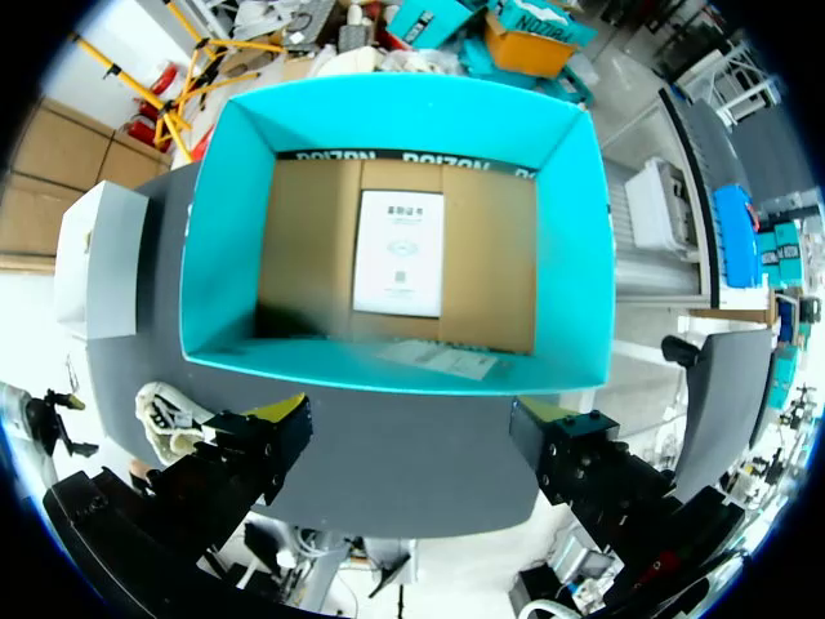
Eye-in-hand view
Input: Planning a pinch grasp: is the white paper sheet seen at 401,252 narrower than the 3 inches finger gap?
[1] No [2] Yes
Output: [1]
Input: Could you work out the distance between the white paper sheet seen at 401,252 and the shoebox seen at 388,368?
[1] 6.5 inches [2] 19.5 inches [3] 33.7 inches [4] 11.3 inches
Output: [1]
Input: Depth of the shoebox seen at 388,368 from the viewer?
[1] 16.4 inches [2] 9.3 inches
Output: [2]
